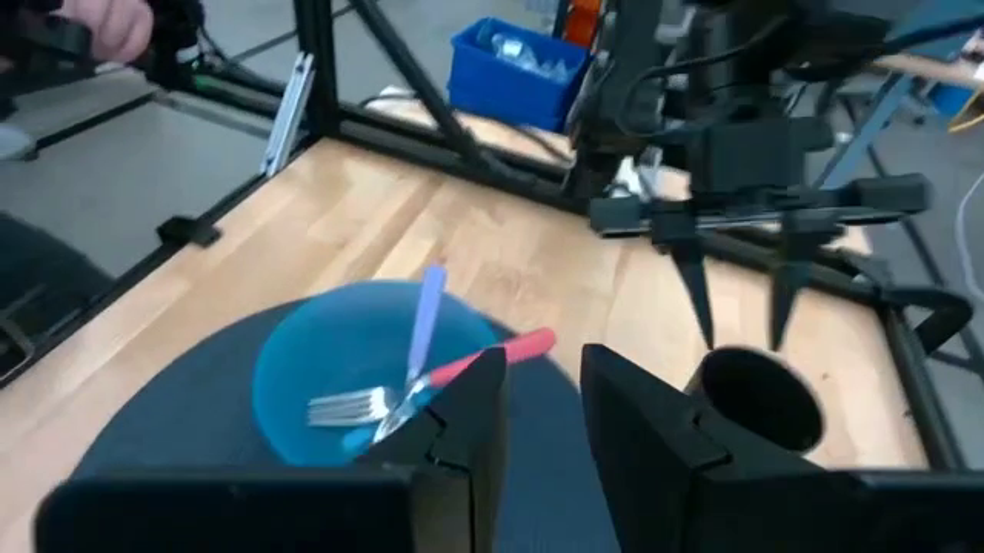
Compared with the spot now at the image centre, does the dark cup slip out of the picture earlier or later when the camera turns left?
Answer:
earlier
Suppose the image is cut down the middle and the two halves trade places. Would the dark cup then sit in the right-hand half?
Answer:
no
